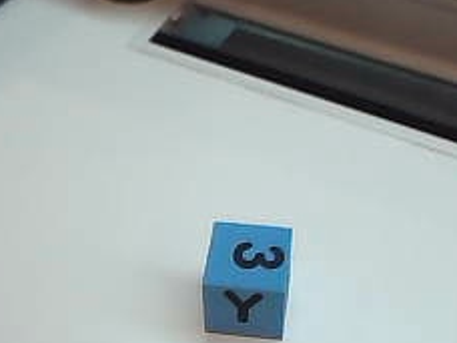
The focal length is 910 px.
Judging by the image, how wide do you think the blue cube at <249, 259> is? Tell me briefly.
Answer:
It's about 0.049 meters across.
Depth to the blue cube at <249, 259>, please. Tell me briefly.
Answer:
Depth: 0.554 meters.
Check the length of the blue cube at <249, 259>. Tell me briefly.
Answer:
0.069 meters end to end.
